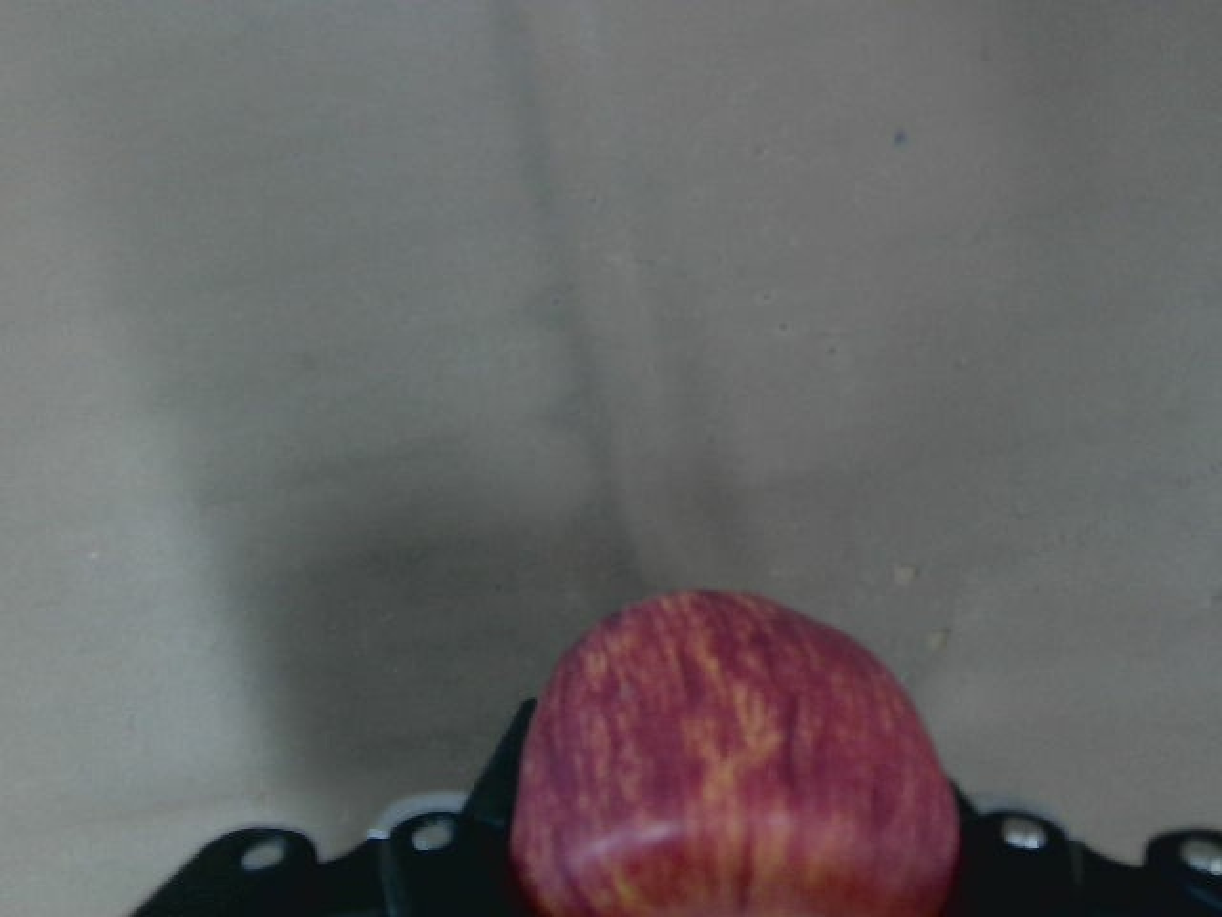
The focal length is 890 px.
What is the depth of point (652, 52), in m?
0.142
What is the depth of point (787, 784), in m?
0.099
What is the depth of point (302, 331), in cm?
15.6
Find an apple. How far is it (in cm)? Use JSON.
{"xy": [728, 763], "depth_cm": 10.0}
